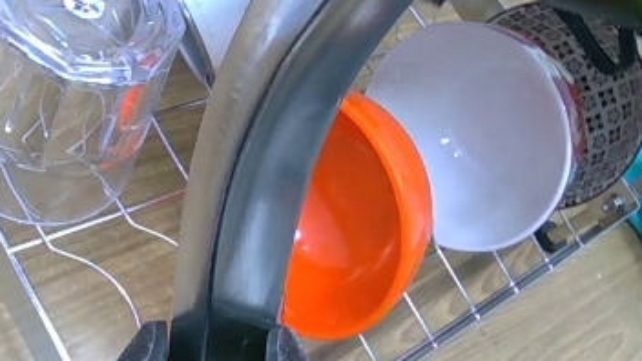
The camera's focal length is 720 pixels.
A hand reaching in from which edge of the photo is less likely to knock the white bowl at [480, 106], left or right?

left

Hit the white bowl at [480, 106] sideways toward the farthest side edge of the frame. Which way is that, left or right?

left

